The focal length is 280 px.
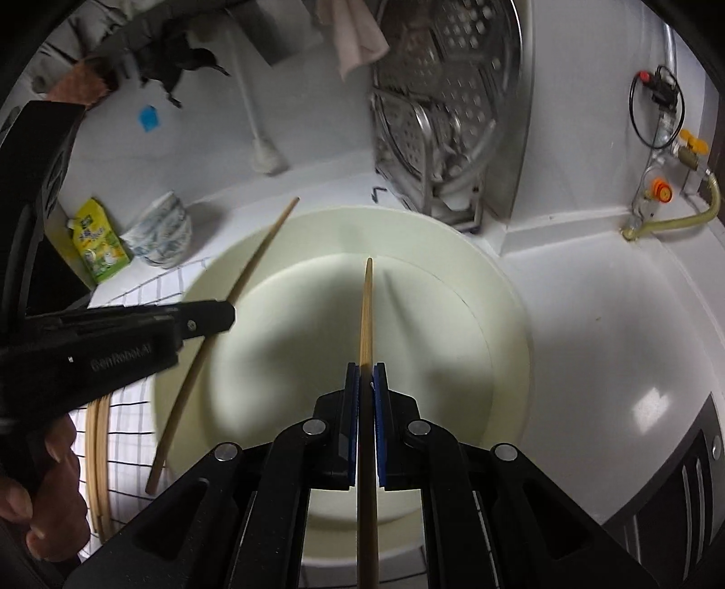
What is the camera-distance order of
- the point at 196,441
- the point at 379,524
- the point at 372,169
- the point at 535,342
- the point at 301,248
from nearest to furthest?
1. the point at 379,524
2. the point at 196,441
3. the point at 535,342
4. the point at 301,248
5. the point at 372,169

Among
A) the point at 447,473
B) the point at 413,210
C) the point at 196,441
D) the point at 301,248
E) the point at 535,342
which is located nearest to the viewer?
the point at 447,473

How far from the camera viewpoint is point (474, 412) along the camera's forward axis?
0.624ft

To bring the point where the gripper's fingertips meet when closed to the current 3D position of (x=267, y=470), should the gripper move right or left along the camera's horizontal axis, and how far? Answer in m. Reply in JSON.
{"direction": "left", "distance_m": 0.025}

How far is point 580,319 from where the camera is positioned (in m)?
0.245

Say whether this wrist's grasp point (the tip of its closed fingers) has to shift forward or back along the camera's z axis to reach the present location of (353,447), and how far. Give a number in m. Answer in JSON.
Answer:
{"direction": "back", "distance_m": 0.055}

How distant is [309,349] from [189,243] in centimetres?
32.5

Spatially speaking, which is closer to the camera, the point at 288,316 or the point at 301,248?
the point at 288,316

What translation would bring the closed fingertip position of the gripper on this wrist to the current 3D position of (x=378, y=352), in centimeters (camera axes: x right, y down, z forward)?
(1.1, -0.1, 10.2)

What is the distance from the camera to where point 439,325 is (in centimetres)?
23.9

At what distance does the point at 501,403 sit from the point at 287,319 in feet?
0.665

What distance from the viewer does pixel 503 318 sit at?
193 mm

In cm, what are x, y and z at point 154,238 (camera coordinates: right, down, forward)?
(-31.2, -10.5, 31.9)

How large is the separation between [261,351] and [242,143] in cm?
36.1

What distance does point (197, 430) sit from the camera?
7.65 inches

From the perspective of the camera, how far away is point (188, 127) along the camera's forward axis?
1.049ft

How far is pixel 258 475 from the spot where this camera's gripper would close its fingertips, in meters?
0.074

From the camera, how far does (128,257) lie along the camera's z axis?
1.404 feet

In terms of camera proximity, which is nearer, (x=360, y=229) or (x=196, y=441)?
(x=196, y=441)

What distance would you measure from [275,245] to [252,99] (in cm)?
27.8

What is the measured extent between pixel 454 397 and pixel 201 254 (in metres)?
0.417

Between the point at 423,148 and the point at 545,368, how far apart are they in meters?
0.245

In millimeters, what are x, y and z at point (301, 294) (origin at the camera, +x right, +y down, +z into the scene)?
(-63, -15, 278)

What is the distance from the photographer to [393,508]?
0.506 feet

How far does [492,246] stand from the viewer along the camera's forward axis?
317 mm

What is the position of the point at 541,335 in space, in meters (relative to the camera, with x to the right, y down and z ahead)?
(0.181, 0.027, 0.242)

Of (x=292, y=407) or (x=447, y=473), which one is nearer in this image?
(x=447, y=473)
